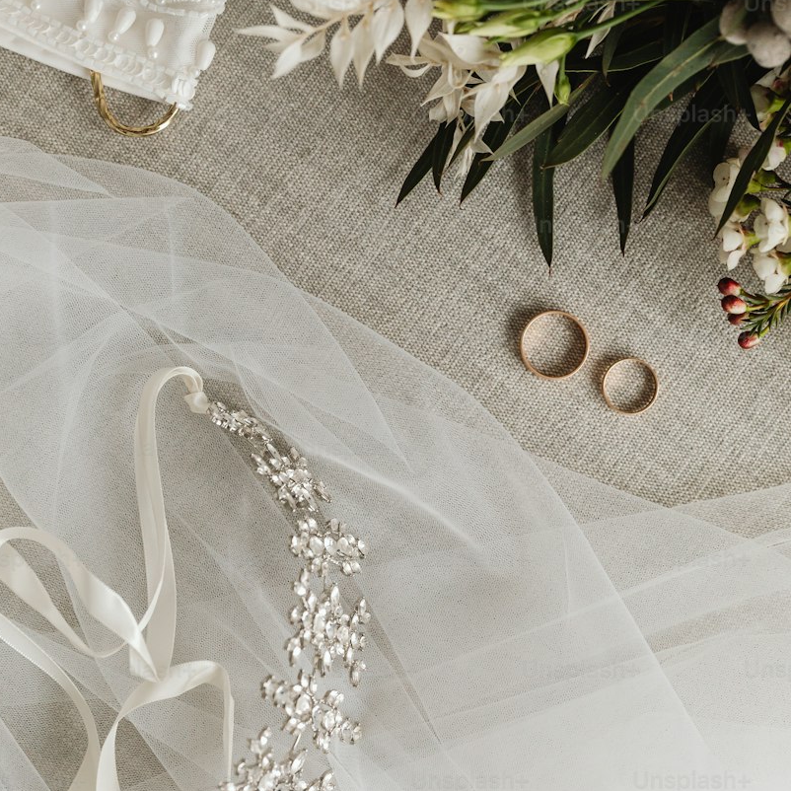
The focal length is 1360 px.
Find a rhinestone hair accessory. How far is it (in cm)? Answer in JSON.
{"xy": [293, 691], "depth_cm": 41.4}
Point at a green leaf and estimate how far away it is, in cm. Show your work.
Pixel: (667, 85)
Opposite edges: (604, 175), (717, 18)
Size in pixels = sqrt((717 - 604)**2 + (175 - 18)**2) = 193 px
True size ~ 5.4 cm
Distance = focal length * true size / size in pixels = 1360 * 5.4 / 193 = 38.1 cm
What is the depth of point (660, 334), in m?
0.473
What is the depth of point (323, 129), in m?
0.474
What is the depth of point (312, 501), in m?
0.440
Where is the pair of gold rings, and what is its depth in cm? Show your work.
Pixel: (578, 361)
Opposite edges: (522, 330), (655, 399)
Size in pixels = sqrt((655 - 522)**2 + (399 - 330)**2) = 150 px
True size ~ 5.2 cm
Distance = focal length * true size / size in pixels = 1360 * 5.2 / 150 = 47.1 cm
